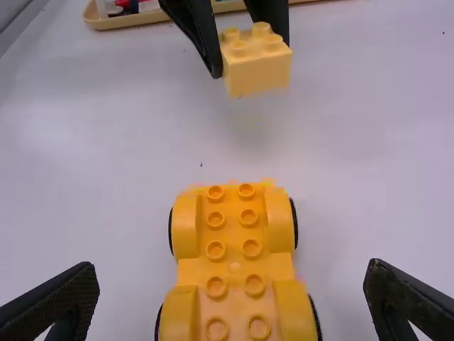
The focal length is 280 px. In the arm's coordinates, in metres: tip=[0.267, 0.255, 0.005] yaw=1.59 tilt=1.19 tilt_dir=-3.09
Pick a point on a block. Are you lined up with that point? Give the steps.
Block: pixel (256, 53)
Spot straight below the gripper: (234, 299)
Offset right in the picture ~ 0.016 m
Offset up in the picture ~ 0.093 m
Picture right, in the arm's axes = (cos(yaw), sin(yaw)) = (cos(1.59), sin(1.59)) = (-0.019, 1.000)
Picture up, in the arm's axes = (-sin(yaw), cos(yaw)) = (-1.000, -0.019)
Move = offset right * picture right + offset up * picture up = 0.016 * (-0.019, 1.000) + 0.093 * (-1.000, -0.019) = (-0.093, 0.014) m
Target = tip + move = (0.267, 0.255) + (-0.093, 0.014) = (0.174, 0.269) m
Distance to move = sqrt((-0.093)**2 + 0.014**2) = 0.094 m
Lined up (within 0.02 m)? 0.094 >= 0.02, so no
